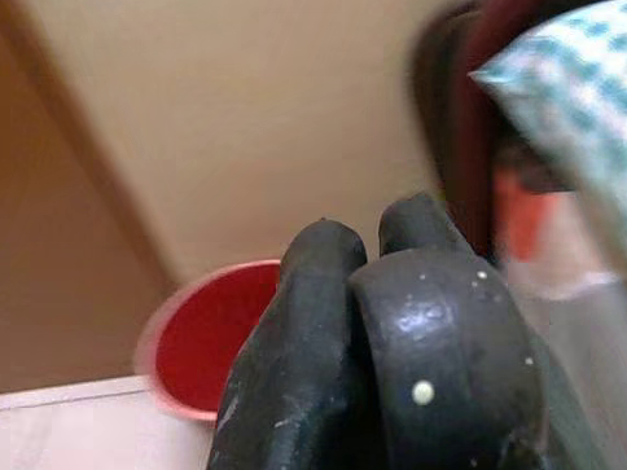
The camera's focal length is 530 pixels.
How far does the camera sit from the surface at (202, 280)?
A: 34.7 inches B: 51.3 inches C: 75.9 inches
A
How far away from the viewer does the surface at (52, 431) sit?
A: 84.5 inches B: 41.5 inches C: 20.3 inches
B
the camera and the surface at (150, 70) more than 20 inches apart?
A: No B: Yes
B
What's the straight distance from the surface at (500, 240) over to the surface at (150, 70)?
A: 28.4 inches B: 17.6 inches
B
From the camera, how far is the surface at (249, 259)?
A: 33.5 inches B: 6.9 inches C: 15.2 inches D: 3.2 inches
A
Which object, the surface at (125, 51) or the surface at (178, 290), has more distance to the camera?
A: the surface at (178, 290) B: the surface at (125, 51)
A
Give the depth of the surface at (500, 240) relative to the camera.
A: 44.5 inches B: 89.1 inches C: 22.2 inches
C
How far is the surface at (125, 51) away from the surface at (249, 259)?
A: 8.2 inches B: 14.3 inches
B
